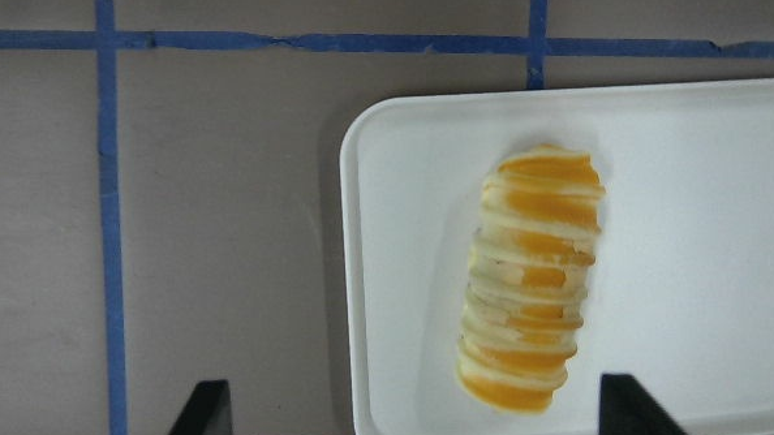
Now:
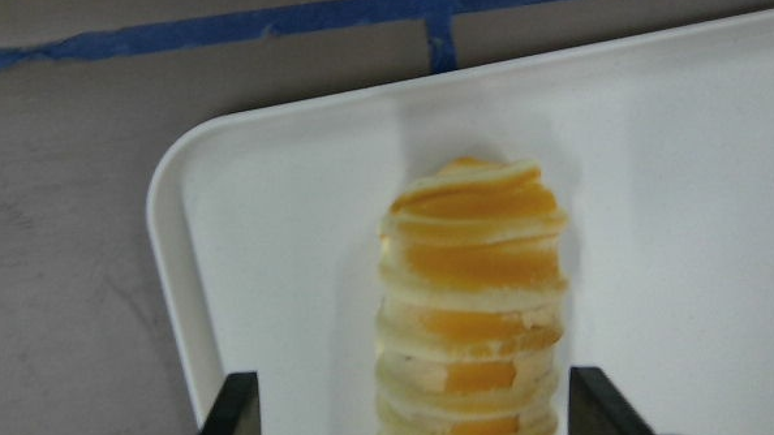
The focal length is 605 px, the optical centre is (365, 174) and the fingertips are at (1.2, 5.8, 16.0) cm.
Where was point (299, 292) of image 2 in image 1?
[421, 220]
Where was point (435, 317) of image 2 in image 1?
[522, 235]
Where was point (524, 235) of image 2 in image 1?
[582, 193]
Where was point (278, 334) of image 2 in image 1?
[402, 246]
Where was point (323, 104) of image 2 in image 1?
[459, 99]
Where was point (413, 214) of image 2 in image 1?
[514, 172]
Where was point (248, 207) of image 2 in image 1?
[398, 160]
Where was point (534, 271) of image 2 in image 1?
[584, 217]
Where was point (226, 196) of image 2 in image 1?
[386, 150]
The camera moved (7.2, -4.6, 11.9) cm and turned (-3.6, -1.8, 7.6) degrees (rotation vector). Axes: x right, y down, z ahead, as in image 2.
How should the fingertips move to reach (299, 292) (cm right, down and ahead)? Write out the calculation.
In image 1: (421, 220)
Lens distortion: small
With the camera's turn undone = (421, 220) rotated by (3.6, 1.8, -7.6) degrees = (443, 173)
Shift in x = 443 - 299 = 144 px
Pixels from centre = 443 - 365 = 78 px
Depth = (focal length * move right - pixels from centre * move ahead) / shift = (605 * 7.2 - 78 * 11.9) / 144 = (4356 - 928.2) / 144 = 3427.8 / 144 = 23.8 cm
Right of the camera = (x - centre x) * depth / focal length = (299 - 365) * 23.8 / 605 = -2.6 cm
Down from the camera = (y - centre y) * depth / focal length = (292 - 174) * 23.8 / 605 = 4.6 cm
Offset = (right, down, depth) - fingertips = (-2.6, 4.6, 23.8) - (1.2, 5.8, 16.0) = (-3.8, -1.2, 7.8) cm
Between the fingers? no
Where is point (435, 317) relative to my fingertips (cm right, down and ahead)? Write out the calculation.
In image 1: (522, 235)
Lens distortion: small
With the camera's turn undone = (522, 235) rotated by (3.6, 1.8, -7.6) degrees = (546, 175)
Shift in y = 175 - 317 = -142 px
Pixels from centre = 175 - 174 = 1 px
Depth = (focal length * move down - pixels from centre * move ahead) / shift = (605 * (-4.6) - 1 * 11.9) / (-142) = (-2783 - 11.9) / (-142) = -2794.9 / (-142) = 19.7 cm
Right of the camera = (x - centre x) * depth / focal length = (435 - 365) * 19.7 / 605 = 2.3 cm
Down from the camera = (y - centre y) * depth / focal length = (317 - 174) * 19.7 / 605 = 4.7 cm
Offset = (right, down, depth) - fingertips = (2.3, 4.7, 19.7) - (1.2, 5.8, 16.0) = (1.1, -1.1, 3.7) cm
Between the fingers? no
